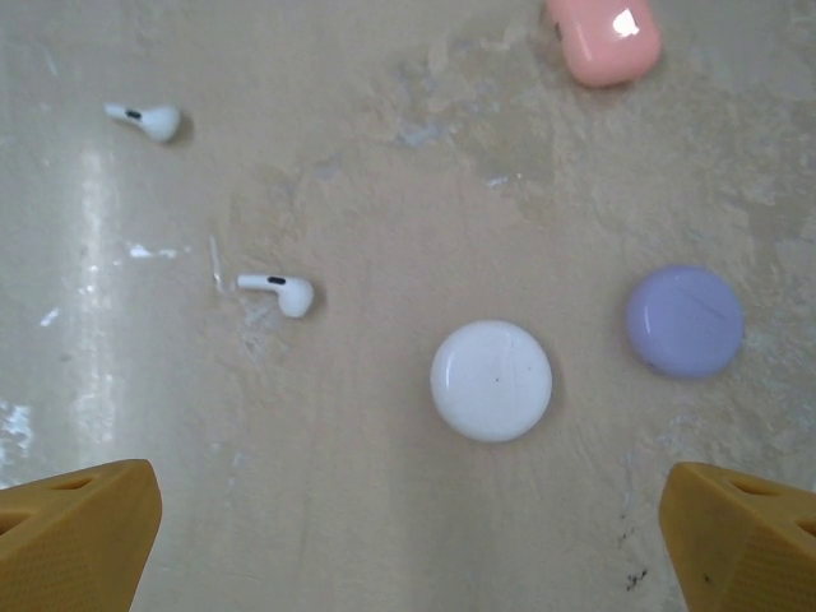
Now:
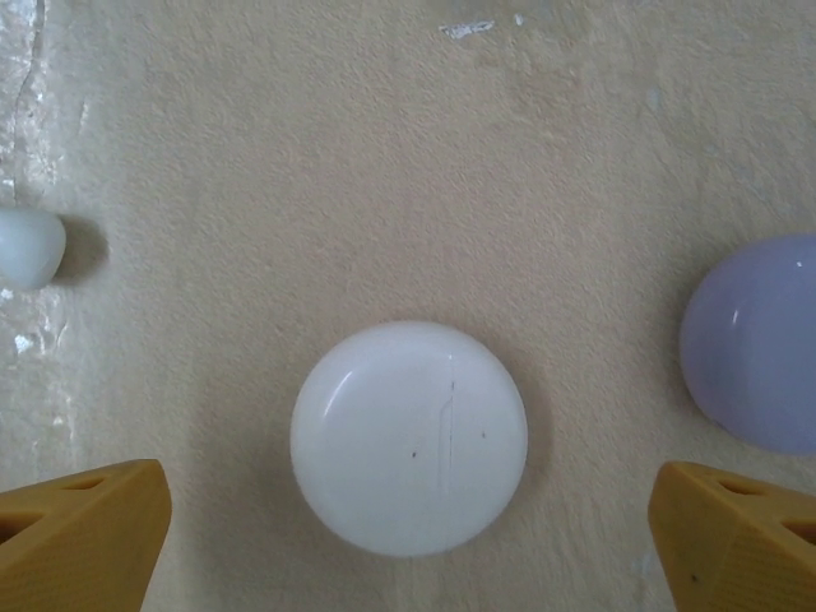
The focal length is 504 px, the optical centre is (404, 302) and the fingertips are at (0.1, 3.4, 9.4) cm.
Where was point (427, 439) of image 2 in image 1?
[502, 372]
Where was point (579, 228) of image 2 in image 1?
[563, 272]
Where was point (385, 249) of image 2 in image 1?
[465, 289]
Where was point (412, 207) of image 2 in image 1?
[477, 267]
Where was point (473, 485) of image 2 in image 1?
[527, 394]
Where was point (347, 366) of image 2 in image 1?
[457, 340]
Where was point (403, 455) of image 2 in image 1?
[491, 381]
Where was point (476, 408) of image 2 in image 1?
[524, 356]
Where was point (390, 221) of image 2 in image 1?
[466, 275]
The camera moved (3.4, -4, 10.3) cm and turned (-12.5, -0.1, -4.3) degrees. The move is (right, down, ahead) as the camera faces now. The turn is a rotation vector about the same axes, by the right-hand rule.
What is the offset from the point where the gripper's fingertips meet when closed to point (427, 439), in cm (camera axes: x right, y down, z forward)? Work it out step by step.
Same point in image 1: (502, 372)
Lens distortion: small
Without the rotation = (502, 372) rotated by (12.5, 0.1, 4.3) degrees = (501, 269)
Parallax in y = 269 - 439 = -170 px
Pixels from centre = 269 - 302 = -33 px
Depth = (focal length · move down - pixels from centre · move ahead) / parallax = (504 · (-4) - (-33) · 10.3) / (-170) = (-2016 - (-339.9)) / (-170) = -1676.1 / (-170) = 9.9 cm
Right of the camera = (x - centre x) · depth / focal length = (427 - 404) · 9.9 / 504 = 0.5 cm
Down from the camera = (y - centre y) · depth / focal length = (439 - 302) · 9.9 / 504 = 2.7 cm
Offset = (right, down, depth) - fingertips = (0.5, 2.7, 9.9) - (0.1, 3.4, 9.4) = (0.4, -0.7, 0.5) cm
Between the fingers? maybe
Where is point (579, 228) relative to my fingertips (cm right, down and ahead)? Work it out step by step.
Same point in image 1: (563, 272)
Lens distortion: small
Without the rotation = (563, 272) rotated by (12.5, 0.1, 4.3) degrees = (576, 171)
Parallax in y = 171 - 228 = -57 px
Pixels from centre = 171 - 302 = -131 px
Depth = (focal length · move down - pixels from centre · move ahead) / parallax = (504 · (-4) - (-131) · 10.3) / (-57) = (-2016 - (-1349.3)) / (-57) = -666.7 / (-57) = 11.7 cm
Right of the camera = (x - centre x) · depth / focal length = (579 - 404) · 11.7 / 504 = 4.1 cm
Down from the camera = (y - centre y) · depth / focal length = (228 - 302) · 11.7 / 504 = -1.7 cm
Offset = (right, down, depth) - fingertips = (4.1, -1.7, 11.7) - (0.1, 3.4, 9.4) = (4.0, -5.1, 2.3) cm
Between the fingers? no
